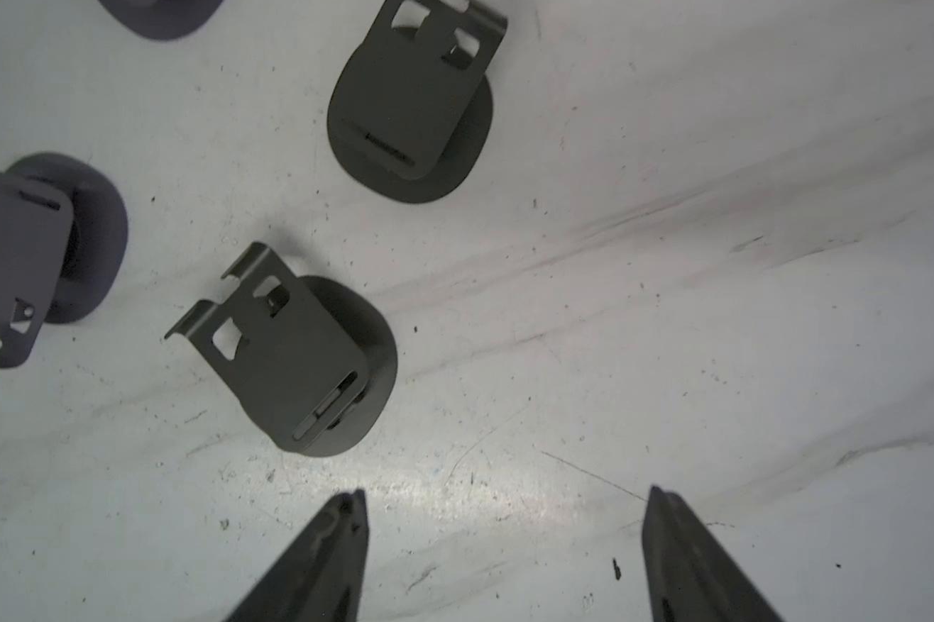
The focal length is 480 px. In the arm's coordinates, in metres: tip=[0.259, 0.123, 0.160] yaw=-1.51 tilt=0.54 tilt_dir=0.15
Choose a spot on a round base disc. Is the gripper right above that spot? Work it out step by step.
Round base disc: at (96, 249)
Spot straight below the gripper: (523, 378)
Gap right in the picture ≈ -0.225 m
Gap up in the picture ≈ 0.060 m
Picture right, in the arm's axes = (cos(yaw), sin(yaw)) = (cos(-1.51), sin(-1.51)) = (0.061, -0.998)
Picture up, in the arm's axes = (-sin(yaw), cos(yaw)) = (0.998, 0.061)
Move = gap right × picture right + gap up × picture up = -0.225 × (0.061, -0.998) + 0.060 × (0.998, 0.061) = (0.046, 0.228) m
Target = tip + move = (0.259, 0.123) + (0.046, 0.228) = (0.305, 0.351) m
Length of the move = √(0.046² + 0.228²) = 0.233 m
Lined up (within 0.02 m)? 0.233 ≥ 0.02, so no
